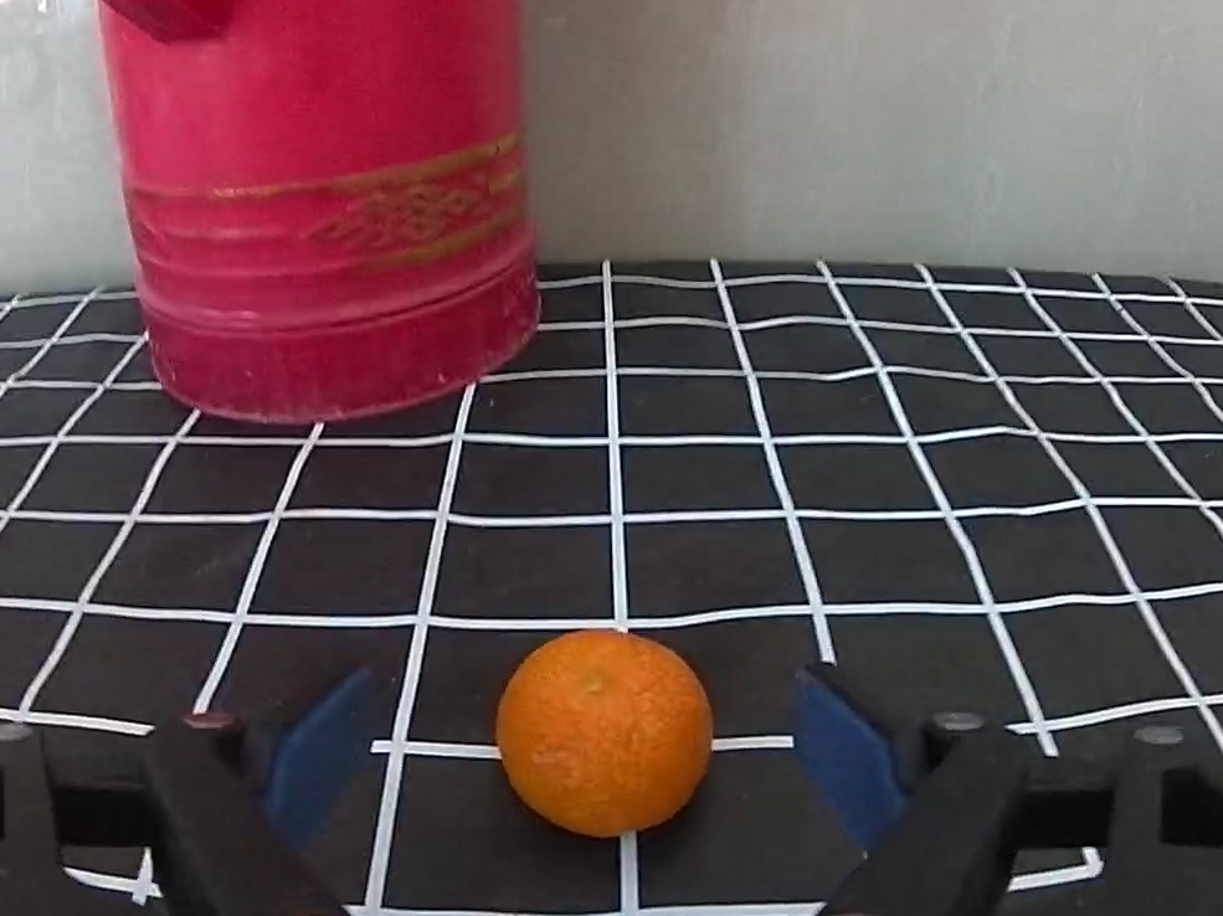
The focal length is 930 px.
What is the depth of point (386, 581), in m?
0.22
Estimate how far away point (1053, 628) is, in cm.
20.5
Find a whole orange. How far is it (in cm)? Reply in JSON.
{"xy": [605, 722], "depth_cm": 15.0}
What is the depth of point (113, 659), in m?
0.20
